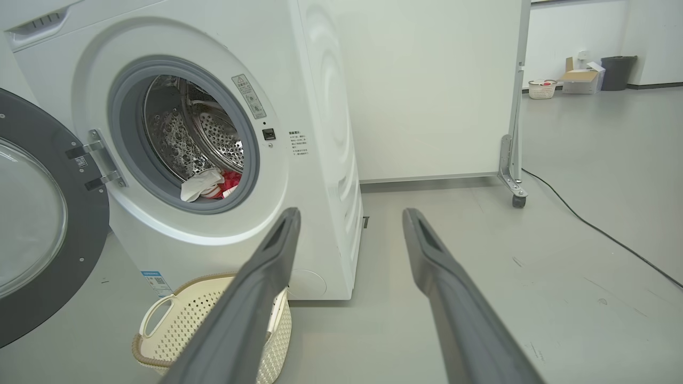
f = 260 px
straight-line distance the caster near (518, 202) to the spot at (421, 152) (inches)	14
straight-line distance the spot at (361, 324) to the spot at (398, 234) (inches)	13
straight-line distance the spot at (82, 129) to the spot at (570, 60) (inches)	133
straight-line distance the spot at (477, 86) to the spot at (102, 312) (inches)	52
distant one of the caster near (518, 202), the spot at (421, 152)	spot at (421, 152)
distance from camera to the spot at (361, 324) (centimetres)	57
